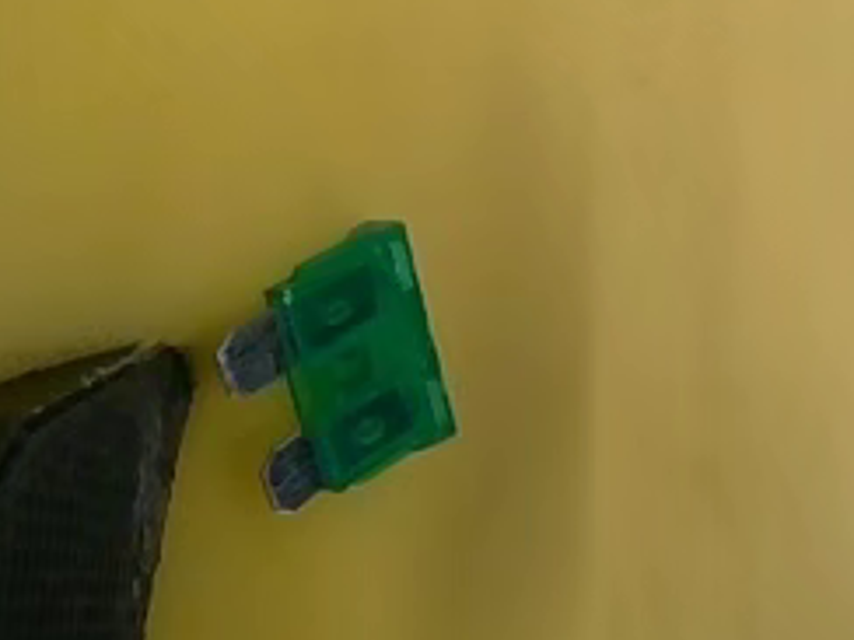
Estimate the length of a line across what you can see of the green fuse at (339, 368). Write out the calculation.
Actual size ≈ 1.7 cm
Endpoints: (298, 266), (380, 470)
Size in pixels = √((380 - 298)² + (470 - 266)²) = 220 px
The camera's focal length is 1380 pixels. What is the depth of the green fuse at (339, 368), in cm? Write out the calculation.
Depth = focal length · actual size / size in pixels = 1380 · 1.7 / 220 = 10.7 cm
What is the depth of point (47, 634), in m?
0.074
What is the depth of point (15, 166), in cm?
9.2
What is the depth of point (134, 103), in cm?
10.3
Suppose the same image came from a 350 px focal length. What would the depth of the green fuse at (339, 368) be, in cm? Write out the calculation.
Depth = focal length · actual size / size in pixels = 350 · 1.7 / 220 = 2.7 cm
